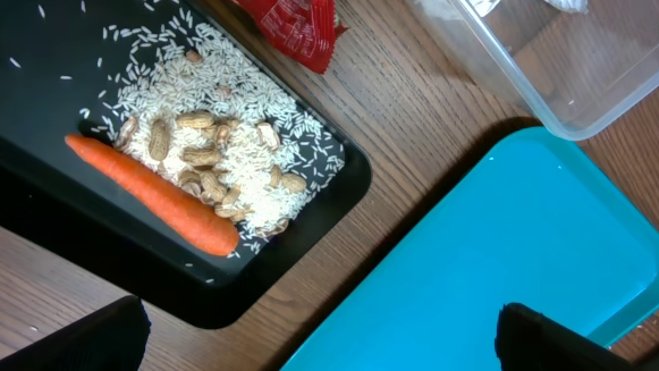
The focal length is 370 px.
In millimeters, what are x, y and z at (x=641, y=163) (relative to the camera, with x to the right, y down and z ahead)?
(285, -20, 338)

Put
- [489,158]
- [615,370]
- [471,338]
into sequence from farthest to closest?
[471,338] > [489,158] > [615,370]

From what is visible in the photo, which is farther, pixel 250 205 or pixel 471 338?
pixel 471 338

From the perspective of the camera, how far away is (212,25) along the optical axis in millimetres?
234

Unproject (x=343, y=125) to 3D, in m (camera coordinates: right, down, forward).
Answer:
(0.010, -0.045, 0.277)

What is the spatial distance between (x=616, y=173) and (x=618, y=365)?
0.35 meters

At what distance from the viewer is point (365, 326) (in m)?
0.36

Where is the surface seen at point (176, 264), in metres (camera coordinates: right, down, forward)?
(-0.126, 0.065, 0.299)

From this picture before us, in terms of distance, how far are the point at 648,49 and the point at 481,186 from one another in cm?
16.5

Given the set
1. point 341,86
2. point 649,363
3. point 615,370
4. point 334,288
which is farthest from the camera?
point 649,363

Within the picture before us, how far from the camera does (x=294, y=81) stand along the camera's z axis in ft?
0.85

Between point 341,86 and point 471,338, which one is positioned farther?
point 471,338

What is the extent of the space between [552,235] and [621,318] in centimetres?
15.9

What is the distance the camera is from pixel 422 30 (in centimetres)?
25.8

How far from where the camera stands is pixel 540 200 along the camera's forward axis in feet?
1.09

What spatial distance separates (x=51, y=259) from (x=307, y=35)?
0.26 meters

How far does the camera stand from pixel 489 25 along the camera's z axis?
264mm

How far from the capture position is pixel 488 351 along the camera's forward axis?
0.41 meters

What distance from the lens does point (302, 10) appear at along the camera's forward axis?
21.3 centimetres

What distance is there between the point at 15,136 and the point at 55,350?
0.815 ft

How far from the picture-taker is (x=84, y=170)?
257 millimetres

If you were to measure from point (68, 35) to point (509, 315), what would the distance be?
0.27 m
